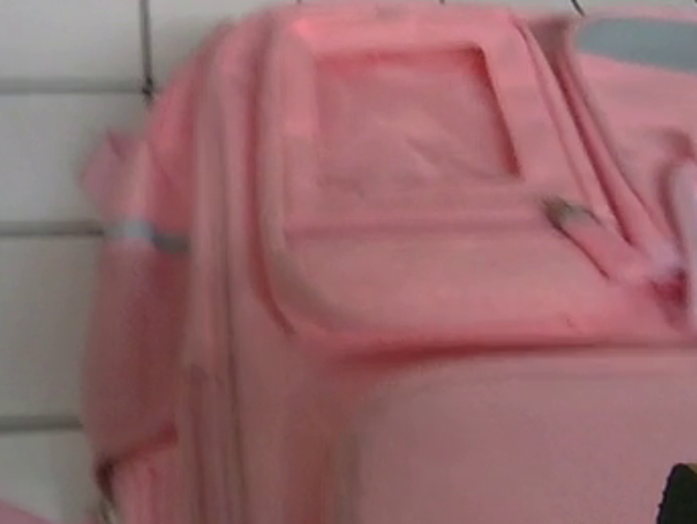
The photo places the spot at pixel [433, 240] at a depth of 0.272 m.
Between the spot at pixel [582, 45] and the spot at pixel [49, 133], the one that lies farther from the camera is the spot at pixel [49, 133].
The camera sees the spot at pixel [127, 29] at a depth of 0.470 m.
